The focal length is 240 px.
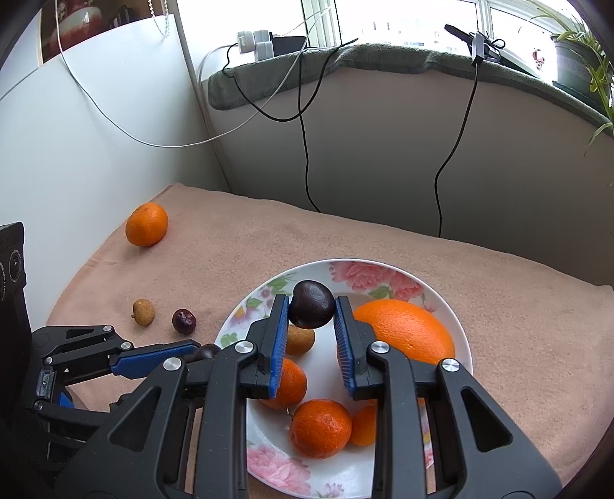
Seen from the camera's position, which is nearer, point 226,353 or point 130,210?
point 226,353

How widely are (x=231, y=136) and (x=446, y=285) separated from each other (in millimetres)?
482

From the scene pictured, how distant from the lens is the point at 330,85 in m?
0.290

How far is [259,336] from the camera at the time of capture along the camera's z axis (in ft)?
0.289

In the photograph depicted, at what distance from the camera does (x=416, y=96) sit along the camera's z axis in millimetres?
246

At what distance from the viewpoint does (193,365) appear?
2.74 inches

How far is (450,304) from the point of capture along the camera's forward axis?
0.571 ft

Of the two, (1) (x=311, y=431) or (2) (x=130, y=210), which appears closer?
(1) (x=311, y=431)

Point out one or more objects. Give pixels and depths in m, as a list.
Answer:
- brown longan (301,339): 0.157 m
- tangerine (147,223): 0.280 m
- plate (453,321): 0.135 m
- dark cherry (184,320): 0.189 m

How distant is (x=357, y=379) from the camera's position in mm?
68

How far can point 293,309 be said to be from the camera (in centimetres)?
11.3

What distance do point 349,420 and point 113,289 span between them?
0.339 metres

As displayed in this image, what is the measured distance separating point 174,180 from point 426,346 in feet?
1.735

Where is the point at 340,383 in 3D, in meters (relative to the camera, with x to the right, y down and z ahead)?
(0.023, 0.101, 0.146)

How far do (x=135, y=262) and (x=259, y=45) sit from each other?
1.390 ft

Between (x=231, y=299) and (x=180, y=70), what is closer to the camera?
(x=231, y=299)

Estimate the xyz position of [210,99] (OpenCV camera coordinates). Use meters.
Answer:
(-0.204, -0.298, 0.399)

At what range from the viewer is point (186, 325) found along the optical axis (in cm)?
18.9
